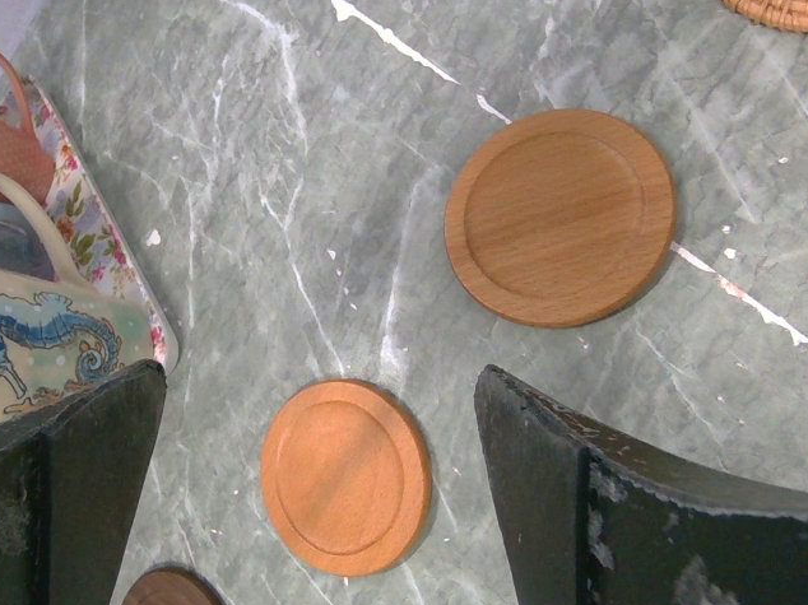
Q: 0.04 metres wide hole, the wooden coaster at (560, 210) pass or not
True or false?
A: false
Q: Report the depth value at the tray at (75, 206). Reply in plain English.
A: Close to 0.395 metres.
